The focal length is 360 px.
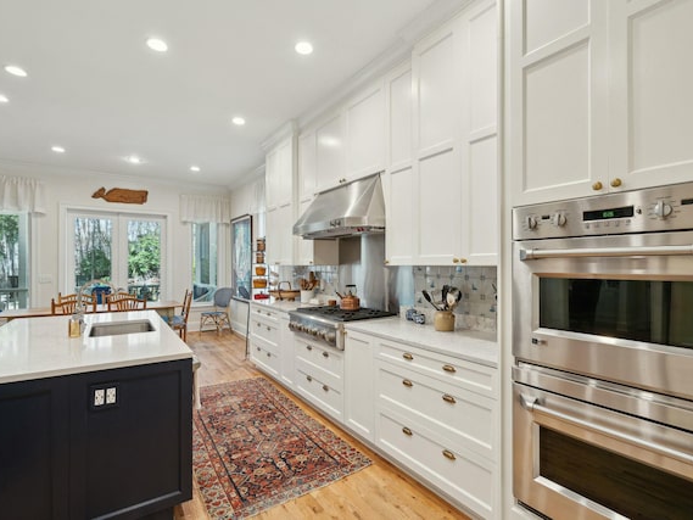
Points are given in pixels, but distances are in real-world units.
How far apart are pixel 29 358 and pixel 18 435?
1.21 ft

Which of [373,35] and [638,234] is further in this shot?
[373,35]

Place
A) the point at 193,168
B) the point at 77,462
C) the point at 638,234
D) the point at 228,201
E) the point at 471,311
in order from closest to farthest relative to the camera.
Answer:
the point at 638,234 < the point at 77,462 < the point at 471,311 < the point at 193,168 < the point at 228,201

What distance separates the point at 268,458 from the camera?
2.51m

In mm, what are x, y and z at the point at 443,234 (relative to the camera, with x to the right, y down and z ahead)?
(640, -168, 2369)

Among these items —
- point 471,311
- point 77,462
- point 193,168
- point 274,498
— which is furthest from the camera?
point 193,168

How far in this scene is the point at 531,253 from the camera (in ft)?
4.73

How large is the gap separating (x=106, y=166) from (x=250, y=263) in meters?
2.73

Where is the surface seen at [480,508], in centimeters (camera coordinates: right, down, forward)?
(67, 123, 179)

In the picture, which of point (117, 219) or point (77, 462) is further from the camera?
point (117, 219)

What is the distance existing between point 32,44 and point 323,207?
2428 mm

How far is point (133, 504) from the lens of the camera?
1799 millimetres

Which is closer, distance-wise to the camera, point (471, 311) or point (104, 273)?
point (471, 311)

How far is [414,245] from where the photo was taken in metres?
2.59

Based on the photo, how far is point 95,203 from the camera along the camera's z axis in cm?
631

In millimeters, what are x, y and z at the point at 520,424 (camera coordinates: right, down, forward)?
(738, 695, 1523)

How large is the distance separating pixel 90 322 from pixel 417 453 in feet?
8.50

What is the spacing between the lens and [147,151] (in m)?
5.18

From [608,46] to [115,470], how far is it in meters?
2.73

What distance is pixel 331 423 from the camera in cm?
305

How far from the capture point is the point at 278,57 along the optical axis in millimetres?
2837

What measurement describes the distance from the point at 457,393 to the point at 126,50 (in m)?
3.26

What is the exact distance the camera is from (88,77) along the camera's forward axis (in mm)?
3115
